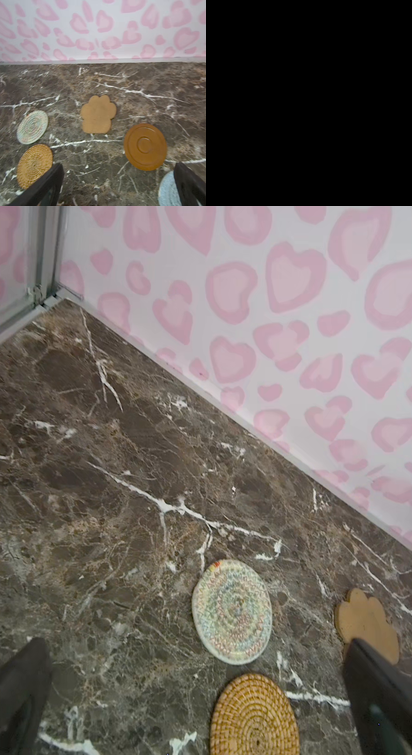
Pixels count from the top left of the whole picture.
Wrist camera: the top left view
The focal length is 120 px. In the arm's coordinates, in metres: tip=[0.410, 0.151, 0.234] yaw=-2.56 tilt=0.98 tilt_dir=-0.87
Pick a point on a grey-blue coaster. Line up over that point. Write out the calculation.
Grey-blue coaster: pixel (167, 189)
Where the gripper would land: (132, 170)
Offset right in the image ≈ 0.075 m
Offset up in the image ≈ -0.036 m
Image right, in the arm's axes = (cos(yaw), sin(yaw)) = (cos(-2.56), sin(-2.56)) = (-0.836, -0.549)
Image up, in the arm's axes = (-sin(yaw), cos(yaw)) = (0.549, -0.836)
Move = offset right × image right + offset up × image up = 0.075 × (-0.836, -0.549) + (-0.036) × (0.549, -0.836) = (-0.082, -0.011) m
Goal = tip + move = (0.410, 0.151) + (-0.082, -0.011) = (0.328, 0.140) m
Length of the move = √((-0.082)² + (-0.011)²) = 0.083 m
Lined up before moving (within 0.02 m)? 0.083 ≥ 0.02, so no
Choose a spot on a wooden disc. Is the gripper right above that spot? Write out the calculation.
Wooden disc: pixel (145, 146)
Where the gripper would land: (132, 170)
Offset right in the image ≈ 0.037 m
Offset up in the image ≈ 0.050 m
Image right, in the arm's axes = (cos(yaw), sin(yaw)) = (cos(-2.56), sin(-2.56)) = (-0.836, -0.549)
Image up, in the arm's axes = (-sin(yaw), cos(yaw)) = (0.549, -0.836)
Move = offset right × image right + offset up × image up = 0.037 × (-0.836, -0.549) + 0.050 × (0.549, -0.836) = (-0.003, -0.062) m
Goal = tip + move = (0.410, 0.151) + (-0.003, -0.062) = (0.407, 0.089) m
Length of the move = √((-0.003)² + (-0.062)²) = 0.062 m
Lined up (within 0.02 m)? 0.062 ≥ 0.02, so no
